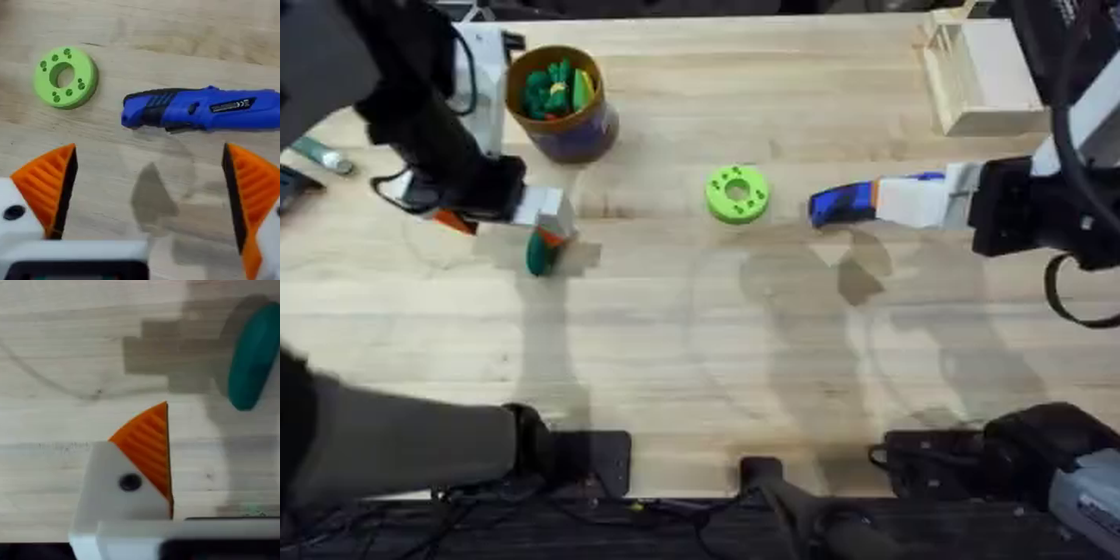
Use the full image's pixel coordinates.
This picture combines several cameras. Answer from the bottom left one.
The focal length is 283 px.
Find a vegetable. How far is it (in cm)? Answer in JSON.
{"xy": [256, 354], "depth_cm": 20.3}
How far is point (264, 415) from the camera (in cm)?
25.9
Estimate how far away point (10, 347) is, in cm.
23.8
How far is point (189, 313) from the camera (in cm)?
22.0
